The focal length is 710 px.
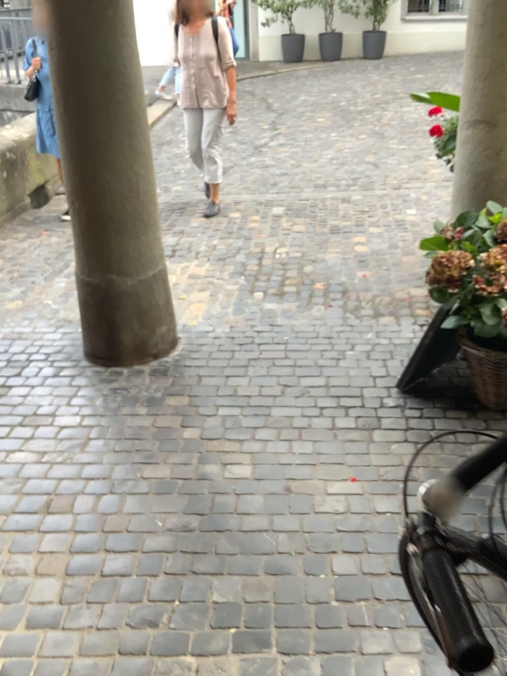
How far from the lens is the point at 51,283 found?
4522mm

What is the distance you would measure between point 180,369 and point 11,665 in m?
1.65

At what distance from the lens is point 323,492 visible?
236 cm

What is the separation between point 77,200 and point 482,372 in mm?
1816

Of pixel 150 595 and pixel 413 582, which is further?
pixel 150 595

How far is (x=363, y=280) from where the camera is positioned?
13.8ft

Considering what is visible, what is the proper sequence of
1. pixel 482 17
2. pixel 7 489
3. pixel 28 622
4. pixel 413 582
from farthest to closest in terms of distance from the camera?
pixel 482 17, pixel 7 489, pixel 28 622, pixel 413 582

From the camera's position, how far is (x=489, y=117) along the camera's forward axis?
110 inches

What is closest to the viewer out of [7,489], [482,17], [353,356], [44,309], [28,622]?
[28,622]

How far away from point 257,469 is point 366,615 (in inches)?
29.7

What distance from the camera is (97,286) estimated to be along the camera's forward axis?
3.22 metres

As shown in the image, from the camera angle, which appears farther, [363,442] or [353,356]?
[353,356]

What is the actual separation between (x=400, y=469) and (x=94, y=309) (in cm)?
161

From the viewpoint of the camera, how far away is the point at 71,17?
9.03 ft

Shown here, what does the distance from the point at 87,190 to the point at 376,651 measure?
2146mm

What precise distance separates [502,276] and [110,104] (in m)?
1.68

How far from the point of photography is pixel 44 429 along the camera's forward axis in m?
2.84

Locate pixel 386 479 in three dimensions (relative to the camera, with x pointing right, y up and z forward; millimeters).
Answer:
(456, -484, 2424)

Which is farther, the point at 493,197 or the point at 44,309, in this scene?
the point at 44,309

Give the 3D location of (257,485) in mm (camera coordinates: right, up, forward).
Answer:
(12, -504, 2421)

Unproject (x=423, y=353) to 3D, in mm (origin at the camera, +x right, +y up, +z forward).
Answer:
(700, -62, 2918)

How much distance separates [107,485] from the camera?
2.47 meters

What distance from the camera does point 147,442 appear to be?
8.89 feet
